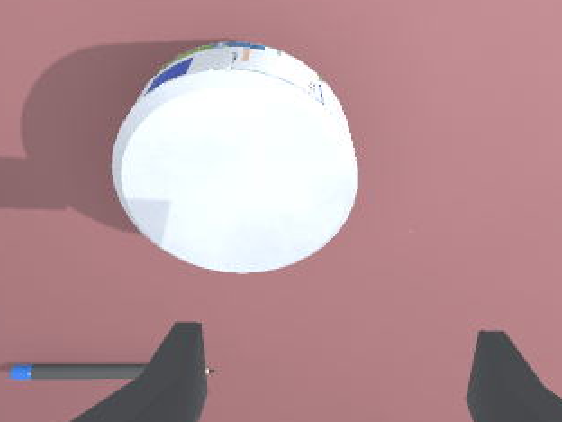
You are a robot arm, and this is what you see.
(1) Let me know the depth of the spot at pixel column 206, row 159.
Solution: ~15.4 cm
(2) How far is the spot at pixel column 186, row 11 from me, looking through this camera?
Solution: ~15.9 cm
(3) If I'm looking through this camera, how far away is the can at column 236, row 159?
Solution: ~15.4 cm
(4) What is the direct line distance between the pen at column 78, row 372 and the spot at pixel column 543, row 18?
Solution: ~28.5 cm
(5) How far is the pen at column 78, row 372 from me, looking through this camera?
Solution: ~27.1 cm
(6) Okay, the spot at pixel column 543, row 18 versus the spot at pixel column 101, row 130: which one's closer to the camera?
Solution: the spot at pixel column 543, row 18
